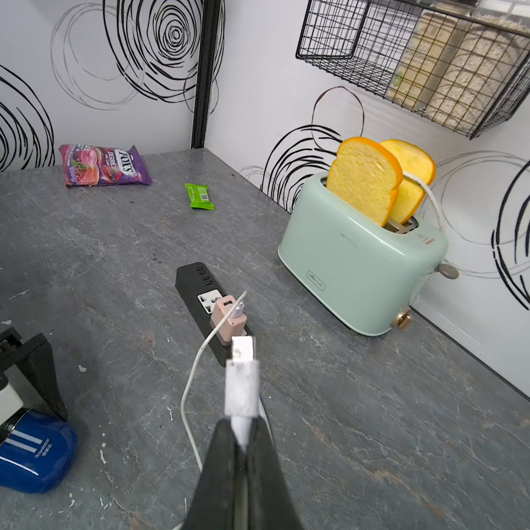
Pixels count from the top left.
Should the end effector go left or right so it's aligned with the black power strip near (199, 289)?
left
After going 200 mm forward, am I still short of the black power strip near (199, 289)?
yes
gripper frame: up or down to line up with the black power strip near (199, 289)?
down
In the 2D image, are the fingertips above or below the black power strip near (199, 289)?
below
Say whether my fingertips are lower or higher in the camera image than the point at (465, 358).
lower
